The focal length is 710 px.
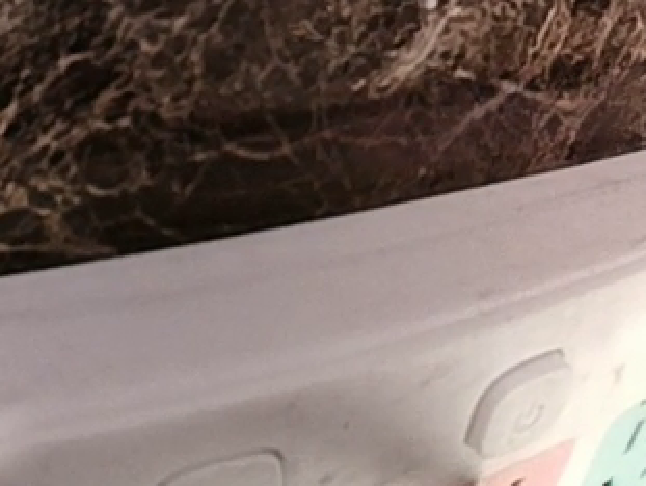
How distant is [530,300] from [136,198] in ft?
0.168

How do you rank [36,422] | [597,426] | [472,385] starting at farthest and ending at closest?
[597,426] → [472,385] → [36,422]

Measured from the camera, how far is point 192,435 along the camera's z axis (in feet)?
0.234

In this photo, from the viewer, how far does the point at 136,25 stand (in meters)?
0.076

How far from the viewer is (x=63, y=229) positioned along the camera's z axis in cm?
8.5

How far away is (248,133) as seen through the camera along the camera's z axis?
0.294 feet

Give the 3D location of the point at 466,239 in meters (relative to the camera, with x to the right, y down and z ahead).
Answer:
(0.019, 0.000, 0.095)

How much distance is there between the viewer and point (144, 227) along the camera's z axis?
9.0 centimetres

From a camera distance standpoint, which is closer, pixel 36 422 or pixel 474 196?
pixel 36 422

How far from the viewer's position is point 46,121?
0.252ft

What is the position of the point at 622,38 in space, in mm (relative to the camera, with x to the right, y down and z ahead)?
(52, -33, 113)

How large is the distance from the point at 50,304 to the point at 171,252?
17 mm

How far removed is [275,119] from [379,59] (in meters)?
0.016

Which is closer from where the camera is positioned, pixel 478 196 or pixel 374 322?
pixel 374 322

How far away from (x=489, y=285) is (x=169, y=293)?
0.039 meters

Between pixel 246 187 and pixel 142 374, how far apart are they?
32mm

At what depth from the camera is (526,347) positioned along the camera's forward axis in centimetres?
8.9

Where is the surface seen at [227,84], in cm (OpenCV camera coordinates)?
(-1.2, -1.9, 8.5)

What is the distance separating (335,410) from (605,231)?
0.161 feet

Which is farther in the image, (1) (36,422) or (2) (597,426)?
(2) (597,426)

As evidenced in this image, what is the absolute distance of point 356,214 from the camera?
0.320 feet

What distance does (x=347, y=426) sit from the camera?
0.081 metres

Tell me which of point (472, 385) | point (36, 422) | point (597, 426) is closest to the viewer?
point (36, 422)
